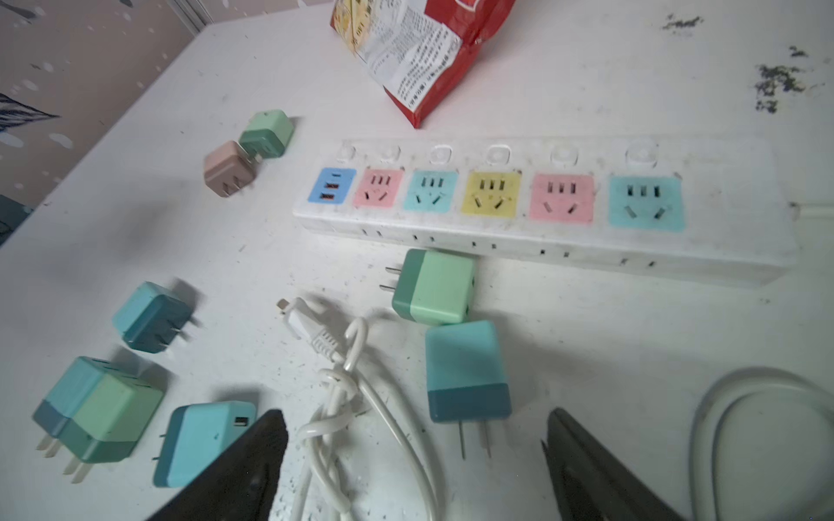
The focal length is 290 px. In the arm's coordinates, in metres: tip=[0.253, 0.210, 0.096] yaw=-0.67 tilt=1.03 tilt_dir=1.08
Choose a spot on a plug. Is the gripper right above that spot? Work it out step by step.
Plug: pixel (432, 290)
Spot straight below the gripper: (456, 430)
Gap right in the image ≈ -0.003 m
Gap up in the image ≈ 0.069 m
Image right, in the arm's axes = (cos(yaw), sin(yaw)) = (cos(-0.67), sin(-0.67)) = (0.784, -0.621)
Image up, in the arm's axes = (-sin(yaw), cos(yaw)) = (0.621, 0.784)
Move = gap right × image right + gap up × image up = -0.003 × (0.784, -0.621) + 0.069 × (0.621, 0.784) = (0.040, 0.056) m
Target = tip + move = (0.253, 0.210) + (0.040, 0.056) = (0.293, 0.266) m
Length of the move = √(0.040² + 0.056²) = 0.069 m
Lined up (within 0.02 m)? 0.069 ≥ 0.02, so no
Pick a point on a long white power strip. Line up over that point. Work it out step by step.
Long white power strip: pixel (658, 205)
Spot straight below the gripper: (456, 430)
Gap right in the image ≈ 0.124 m
Gap up in the image ≈ 0.098 m
Image right, in the arm's axes = (cos(yaw), sin(yaw)) = (cos(-0.67), sin(-0.67)) = (0.784, -0.621)
Image up, in the arm's axes = (-sin(yaw), cos(yaw)) = (0.621, 0.784)
Move = gap right × image right + gap up × image up = 0.124 × (0.784, -0.621) + 0.098 × (0.621, 0.784) = (0.158, 0.000) m
Target = tip + move = (0.253, 0.210) + (0.158, 0.000) = (0.411, 0.210) m
Length of the move = √(0.158² + 0.000²) = 0.158 m
Lined up before the move (within 0.02 m)? 0.158 ≥ 0.02, so no
